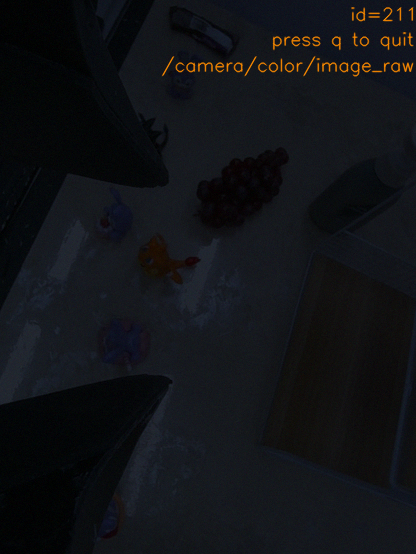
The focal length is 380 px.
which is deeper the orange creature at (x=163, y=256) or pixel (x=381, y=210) Pixel (x=381, y=210)
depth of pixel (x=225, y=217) 51.6 centimeters
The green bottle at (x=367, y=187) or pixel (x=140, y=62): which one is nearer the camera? The green bottle at (x=367, y=187)
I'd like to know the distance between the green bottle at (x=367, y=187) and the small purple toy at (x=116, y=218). 32.7 centimeters
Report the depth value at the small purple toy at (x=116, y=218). 48.0 centimeters
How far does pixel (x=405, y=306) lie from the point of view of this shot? 59.4 centimeters
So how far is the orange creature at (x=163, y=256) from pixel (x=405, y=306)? 39.0 centimeters
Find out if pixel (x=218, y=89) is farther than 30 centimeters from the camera Yep
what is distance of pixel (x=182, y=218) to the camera 55.8 centimeters
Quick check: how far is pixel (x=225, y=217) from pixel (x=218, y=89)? 27.0 centimeters
